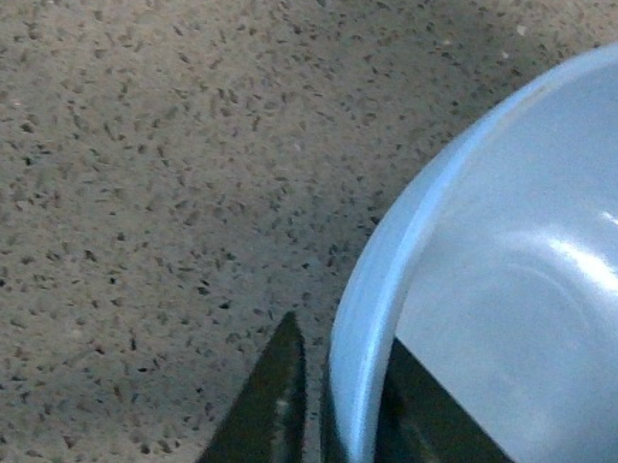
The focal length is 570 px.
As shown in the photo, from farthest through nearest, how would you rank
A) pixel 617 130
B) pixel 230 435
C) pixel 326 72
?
pixel 326 72
pixel 617 130
pixel 230 435

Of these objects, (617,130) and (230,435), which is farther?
(617,130)

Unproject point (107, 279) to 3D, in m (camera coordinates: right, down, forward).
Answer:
(-0.043, 0.010, 0.119)

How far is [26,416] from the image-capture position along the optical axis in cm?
11.1

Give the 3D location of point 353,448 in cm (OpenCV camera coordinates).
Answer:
(0.6, 2.8, 7.5)

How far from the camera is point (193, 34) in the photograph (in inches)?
5.16

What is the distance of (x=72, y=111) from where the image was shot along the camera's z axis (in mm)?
120

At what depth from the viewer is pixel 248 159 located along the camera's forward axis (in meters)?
0.132

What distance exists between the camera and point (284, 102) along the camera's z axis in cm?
13.7

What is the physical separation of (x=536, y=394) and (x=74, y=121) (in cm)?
12.8

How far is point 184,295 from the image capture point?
0.124m

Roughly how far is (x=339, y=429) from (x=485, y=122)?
47 mm

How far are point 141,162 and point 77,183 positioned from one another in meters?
0.014

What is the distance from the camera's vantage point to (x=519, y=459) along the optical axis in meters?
0.142

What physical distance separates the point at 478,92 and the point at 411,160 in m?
0.029

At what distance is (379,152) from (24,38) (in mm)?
87

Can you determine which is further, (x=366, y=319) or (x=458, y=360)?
(x=458, y=360)

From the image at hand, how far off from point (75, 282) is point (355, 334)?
0.216 feet

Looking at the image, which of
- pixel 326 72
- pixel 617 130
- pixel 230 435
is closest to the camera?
pixel 230 435

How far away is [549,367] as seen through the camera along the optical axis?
0.147 metres

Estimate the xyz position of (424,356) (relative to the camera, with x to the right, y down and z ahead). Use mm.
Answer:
(25, 28, 128)

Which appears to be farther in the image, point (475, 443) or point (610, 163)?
point (610, 163)

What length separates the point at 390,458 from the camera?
79mm
